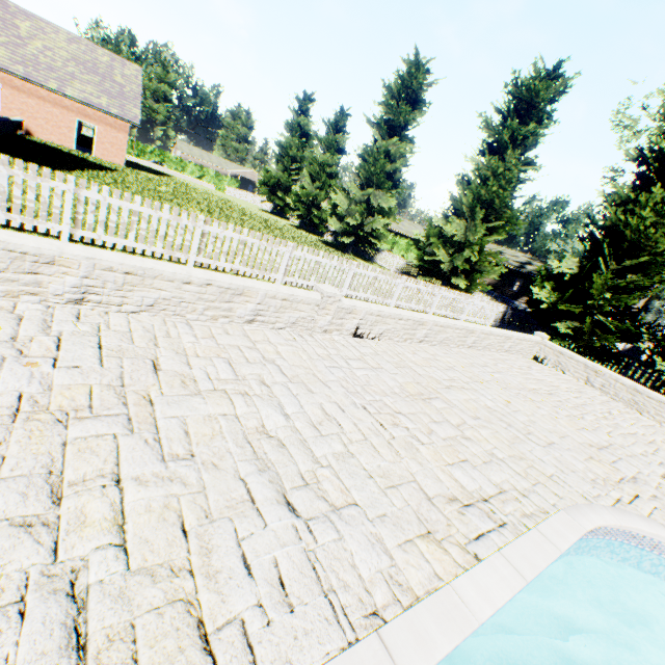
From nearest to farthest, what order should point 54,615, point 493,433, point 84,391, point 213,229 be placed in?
1. point 54,615
2. point 84,391
3. point 493,433
4. point 213,229

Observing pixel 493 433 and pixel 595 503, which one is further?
pixel 493 433

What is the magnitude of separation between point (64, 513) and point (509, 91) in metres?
21.4

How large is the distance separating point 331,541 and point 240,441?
129cm

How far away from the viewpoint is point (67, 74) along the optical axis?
2358cm

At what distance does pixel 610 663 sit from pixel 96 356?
873cm

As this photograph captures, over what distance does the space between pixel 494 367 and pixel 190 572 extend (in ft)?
31.3

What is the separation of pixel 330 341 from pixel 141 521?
193 inches

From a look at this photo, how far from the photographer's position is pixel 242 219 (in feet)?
71.1

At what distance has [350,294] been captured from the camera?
11516mm

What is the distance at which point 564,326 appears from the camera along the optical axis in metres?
14.0

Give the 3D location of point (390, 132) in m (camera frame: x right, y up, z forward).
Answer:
(4.02, 13.96, 23.20)

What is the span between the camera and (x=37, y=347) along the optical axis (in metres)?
3.56

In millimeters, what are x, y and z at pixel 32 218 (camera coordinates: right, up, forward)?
(-5818, 2208, 6453)

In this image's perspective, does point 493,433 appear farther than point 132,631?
Yes

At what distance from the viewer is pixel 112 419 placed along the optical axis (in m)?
3.04

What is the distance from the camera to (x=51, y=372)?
3.29 metres

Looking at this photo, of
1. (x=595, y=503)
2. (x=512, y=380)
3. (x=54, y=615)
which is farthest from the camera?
(x=512, y=380)

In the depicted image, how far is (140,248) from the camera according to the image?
7625 millimetres

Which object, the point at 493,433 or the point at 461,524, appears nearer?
the point at 461,524

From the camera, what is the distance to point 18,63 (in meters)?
21.7

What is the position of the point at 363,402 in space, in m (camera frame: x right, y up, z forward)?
(0.46, -1.06, 5.00)

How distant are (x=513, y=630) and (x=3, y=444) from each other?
23.1 feet
